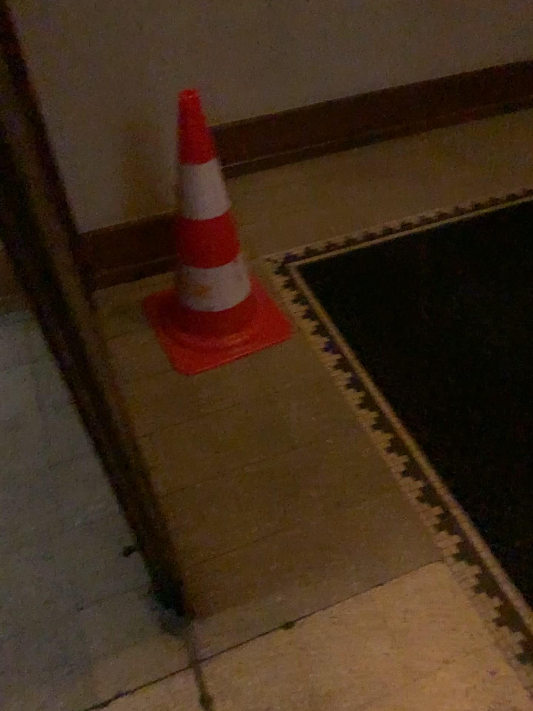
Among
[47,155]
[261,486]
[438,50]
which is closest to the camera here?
[47,155]

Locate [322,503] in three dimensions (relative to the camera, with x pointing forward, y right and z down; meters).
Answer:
(1.48, 0.14, 0.39)

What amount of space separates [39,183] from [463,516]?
1.30 metres

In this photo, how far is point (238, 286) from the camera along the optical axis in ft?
5.85

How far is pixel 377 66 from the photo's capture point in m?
2.45

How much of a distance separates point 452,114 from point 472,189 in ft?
1.70

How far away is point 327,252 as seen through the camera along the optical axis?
85.0 inches

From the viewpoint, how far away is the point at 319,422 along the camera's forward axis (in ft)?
5.42

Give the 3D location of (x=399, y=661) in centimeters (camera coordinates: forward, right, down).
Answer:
(124, 28, 66)

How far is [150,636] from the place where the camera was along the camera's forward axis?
1278 mm

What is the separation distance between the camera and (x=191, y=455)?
62.5 inches

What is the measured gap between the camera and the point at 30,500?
1503mm

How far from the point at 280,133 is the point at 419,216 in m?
0.69

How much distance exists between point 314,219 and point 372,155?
550 mm

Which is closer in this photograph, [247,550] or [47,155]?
[47,155]

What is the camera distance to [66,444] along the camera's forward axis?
1607 mm

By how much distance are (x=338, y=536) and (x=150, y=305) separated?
0.99 meters

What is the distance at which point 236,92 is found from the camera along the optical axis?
2287 millimetres

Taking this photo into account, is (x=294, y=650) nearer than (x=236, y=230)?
Yes

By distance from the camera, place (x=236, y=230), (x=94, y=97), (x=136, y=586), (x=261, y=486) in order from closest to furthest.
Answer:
(x=136, y=586) < (x=261, y=486) < (x=94, y=97) < (x=236, y=230)

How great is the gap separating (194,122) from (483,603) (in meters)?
1.31

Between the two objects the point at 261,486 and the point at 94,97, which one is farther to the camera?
the point at 94,97

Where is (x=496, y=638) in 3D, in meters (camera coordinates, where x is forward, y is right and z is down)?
(1.27, 0.50, 0.63)
